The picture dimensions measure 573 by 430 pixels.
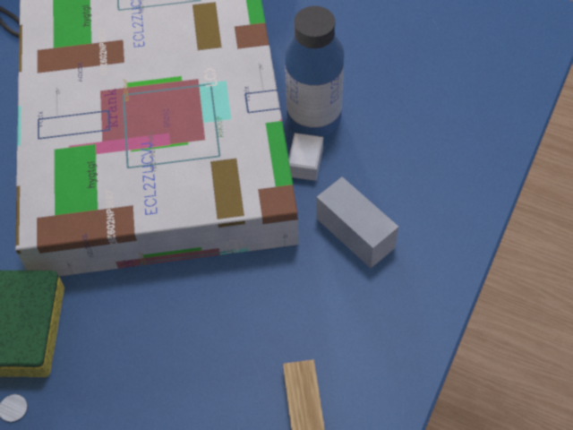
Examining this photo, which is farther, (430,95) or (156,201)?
(430,95)

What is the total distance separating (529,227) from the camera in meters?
1.483

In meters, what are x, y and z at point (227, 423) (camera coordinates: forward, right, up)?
(0.631, -0.040, -0.143)

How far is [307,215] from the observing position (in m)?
0.716

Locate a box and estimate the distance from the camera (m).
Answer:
[148,134], 0.701 m

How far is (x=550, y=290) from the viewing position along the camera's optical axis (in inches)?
56.07

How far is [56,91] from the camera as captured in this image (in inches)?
28.55

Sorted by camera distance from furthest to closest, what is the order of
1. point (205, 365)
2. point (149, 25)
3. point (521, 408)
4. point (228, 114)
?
point (521, 408)
point (149, 25)
point (228, 114)
point (205, 365)

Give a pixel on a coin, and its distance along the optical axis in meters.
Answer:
(13,408), 0.638 meters

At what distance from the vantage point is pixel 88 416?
0.636 meters

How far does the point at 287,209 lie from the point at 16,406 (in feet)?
0.769

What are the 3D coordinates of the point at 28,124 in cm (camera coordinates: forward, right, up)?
(70.9, -19.9, 6.9)

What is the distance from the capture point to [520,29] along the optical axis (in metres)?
0.810

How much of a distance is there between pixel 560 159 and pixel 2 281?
1.120m

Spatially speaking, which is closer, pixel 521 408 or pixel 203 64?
pixel 203 64

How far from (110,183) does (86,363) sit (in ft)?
0.433

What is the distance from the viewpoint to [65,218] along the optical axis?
26.15 inches

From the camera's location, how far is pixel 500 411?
1.326 meters

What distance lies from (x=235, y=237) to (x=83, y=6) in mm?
251
